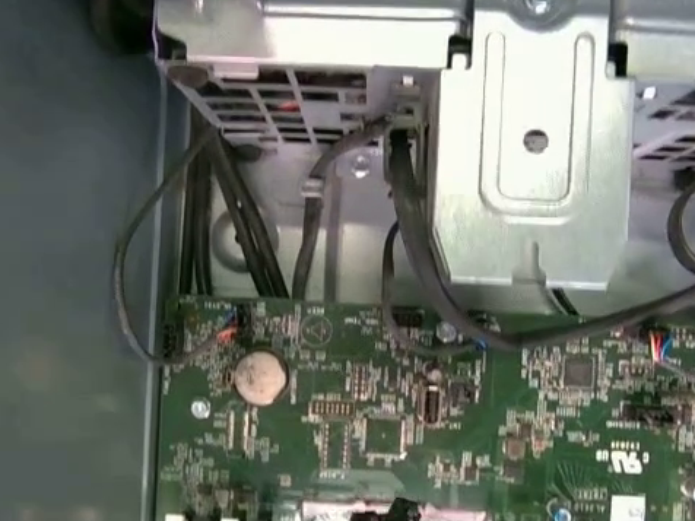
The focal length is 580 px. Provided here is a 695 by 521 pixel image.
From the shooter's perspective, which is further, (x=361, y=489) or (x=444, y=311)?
(x=361, y=489)

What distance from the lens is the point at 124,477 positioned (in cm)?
20.0

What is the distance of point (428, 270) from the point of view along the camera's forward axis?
156mm

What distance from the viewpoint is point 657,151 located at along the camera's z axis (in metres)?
0.215

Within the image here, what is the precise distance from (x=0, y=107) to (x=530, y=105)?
124 millimetres

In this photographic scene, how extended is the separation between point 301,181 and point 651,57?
0.138m

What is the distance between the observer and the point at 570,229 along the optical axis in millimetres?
143

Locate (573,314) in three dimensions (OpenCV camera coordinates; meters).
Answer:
(0.088, 0.021, 0.225)

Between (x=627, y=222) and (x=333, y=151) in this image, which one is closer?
(x=627, y=222)

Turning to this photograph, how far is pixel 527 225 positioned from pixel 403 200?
0.033 meters

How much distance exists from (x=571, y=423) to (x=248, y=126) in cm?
16.7

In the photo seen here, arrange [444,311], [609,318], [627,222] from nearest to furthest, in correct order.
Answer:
[627,222] < [444,311] < [609,318]

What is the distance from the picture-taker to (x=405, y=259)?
0.240m

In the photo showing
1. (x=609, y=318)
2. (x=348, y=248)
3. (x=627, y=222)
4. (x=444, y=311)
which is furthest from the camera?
(x=348, y=248)

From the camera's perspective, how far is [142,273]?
0.688 feet

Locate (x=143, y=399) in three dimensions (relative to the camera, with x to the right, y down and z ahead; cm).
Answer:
(-7.7, 5.3, 21.6)

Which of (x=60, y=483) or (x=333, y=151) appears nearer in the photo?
(x=60, y=483)

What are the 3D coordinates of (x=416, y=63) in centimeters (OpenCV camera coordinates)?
(1.8, -5.0, 14.9)

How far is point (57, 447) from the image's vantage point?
6.10 inches

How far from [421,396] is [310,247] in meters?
0.075

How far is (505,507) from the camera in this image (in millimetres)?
220

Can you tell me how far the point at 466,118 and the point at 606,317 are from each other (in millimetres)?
112

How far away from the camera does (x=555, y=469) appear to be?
221mm
